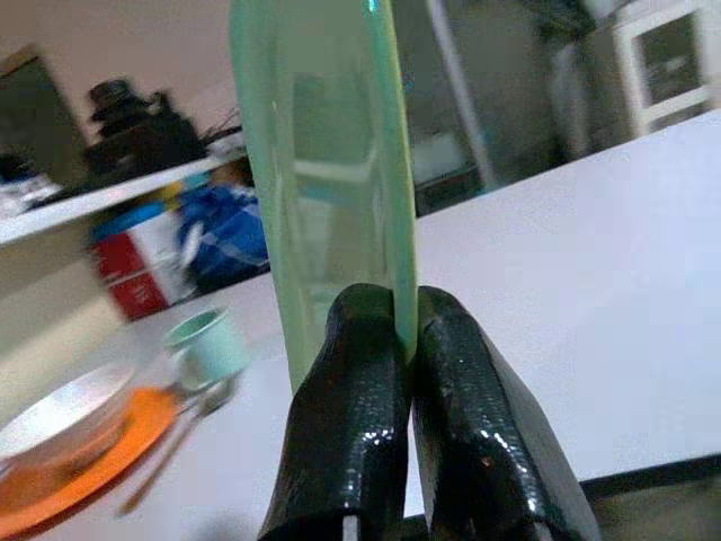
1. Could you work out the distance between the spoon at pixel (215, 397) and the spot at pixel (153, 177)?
About 63.4 cm, straight-line.
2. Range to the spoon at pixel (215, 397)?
Roughly 53.6 cm from the viewpoint.
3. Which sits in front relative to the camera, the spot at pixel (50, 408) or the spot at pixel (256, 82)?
The nearer one is the spot at pixel (256, 82).
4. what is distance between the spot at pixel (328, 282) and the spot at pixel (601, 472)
I get 20.7 cm.
